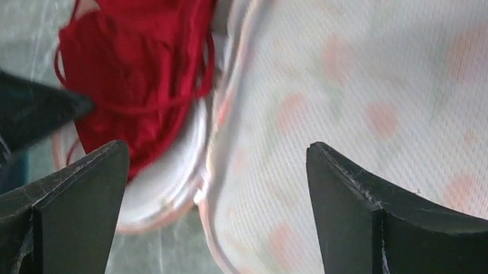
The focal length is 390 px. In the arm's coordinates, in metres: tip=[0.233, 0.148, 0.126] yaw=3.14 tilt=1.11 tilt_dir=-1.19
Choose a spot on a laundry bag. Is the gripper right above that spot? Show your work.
Laundry bag: at (417, 8)
Where the gripper would land: (337, 147)
Gap right in the picture ≈ 0.050 m
Gap up in the picture ≈ 0.077 m
Picture right, in the arm's axes = (cos(yaw), sin(yaw)) = (cos(3.14), sin(3.14)) = (-1.000, 0.002)
Picture up, in the arm's axes = (-sin(yaw), cos(yaw)) = (-0.002, -1.000)
Move = gap right × picture right + gap up × picture up = 0.050 × (-1.000, 0.002) + 0.077 × (-0.002, -1.000) = (-0.050, -0.077) m
Target = tip + move = (0.233, 0.148) + (-0.050, -0.077) = (0.183, 0.071) m
Length of the move = √((-0.050)² + (-0.077)²) = 0.092 m
Lined up (within 0.02 m)? 0.092 ≥ 0.02, so no
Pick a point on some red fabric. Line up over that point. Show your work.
Red fabric: at (138, 65)
Where the gripper would land: (337, 147)
Gap right in the picture ≈ -0.136 m
Gap up in the picture ≈ 0.061 m
Picture right, in the arm's axes = (cos(yaw), sin(yaw)) = (cos(3.14), sin(3.14)) = (-1.000, 0.002)
Picture up, in the arm's axes = (-sin(yaw), cos(yaw)) = (-0.002, -1.000)
Move = gap right × picture right + gap up × picture up = -0.136 × (-1.000, 0.002) + 0.061 × (-0.002, -1.000) = (0.136, -0.061) m
Target = tip + move = (0.233, 0.148) + (0.136, -0.061) = (0.369, 0.087) m
Length of the move = √(0.136² + (-0.061)²) = 0.149 m
Lined up to begin with (within 0.02 m)? 0.149 ≥ 0.02, so no
